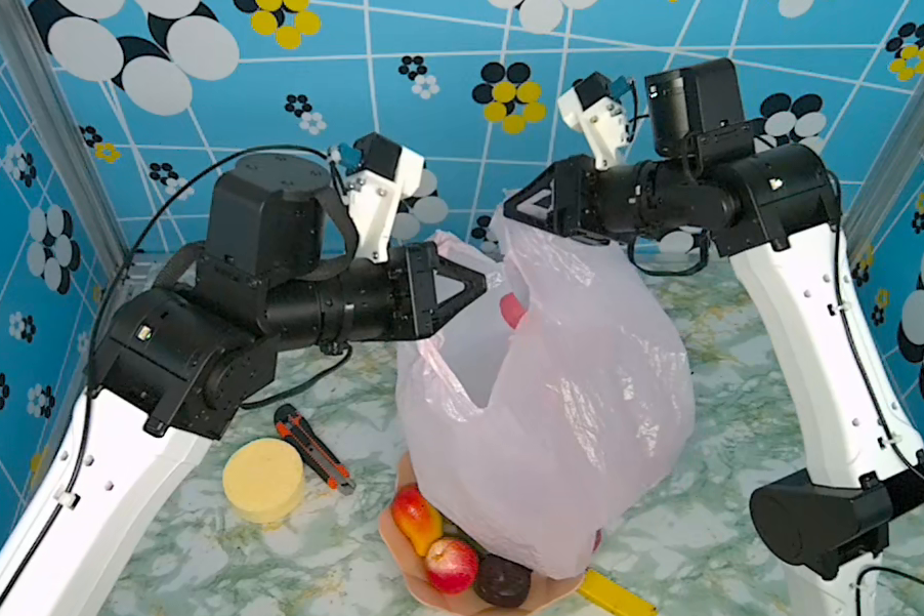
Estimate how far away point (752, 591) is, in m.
0.89
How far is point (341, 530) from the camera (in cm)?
93.7
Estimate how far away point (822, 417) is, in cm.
52.9
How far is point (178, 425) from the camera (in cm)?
40.5
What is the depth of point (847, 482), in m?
0.52
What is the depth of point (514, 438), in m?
0.60
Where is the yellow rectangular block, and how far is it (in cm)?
(626, 606), 86.7 cm
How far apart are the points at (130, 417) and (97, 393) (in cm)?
2.6
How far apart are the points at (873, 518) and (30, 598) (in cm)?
51.3
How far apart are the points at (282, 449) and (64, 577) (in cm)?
59.0
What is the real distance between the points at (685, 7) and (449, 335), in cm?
63.1
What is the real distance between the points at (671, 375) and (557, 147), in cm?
46.6
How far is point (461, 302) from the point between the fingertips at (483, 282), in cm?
3.2
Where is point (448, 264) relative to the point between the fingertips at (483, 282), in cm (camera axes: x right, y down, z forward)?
-2.8, -1.1, -3.2
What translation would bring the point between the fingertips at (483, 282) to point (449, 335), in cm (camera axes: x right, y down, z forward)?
-2.7, 4.2, -2.2
